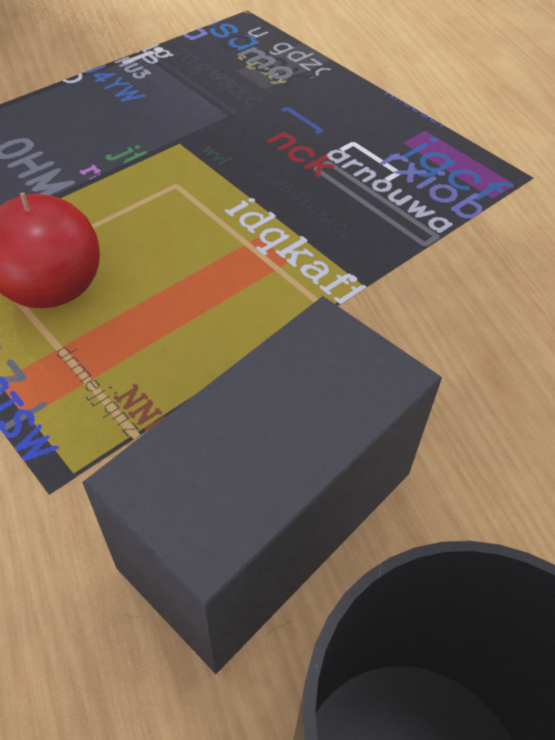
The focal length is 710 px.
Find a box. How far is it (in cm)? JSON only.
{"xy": [262, 475], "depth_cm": 24.8}
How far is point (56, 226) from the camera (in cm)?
36.2
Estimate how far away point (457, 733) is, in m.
0.266
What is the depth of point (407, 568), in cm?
19.5
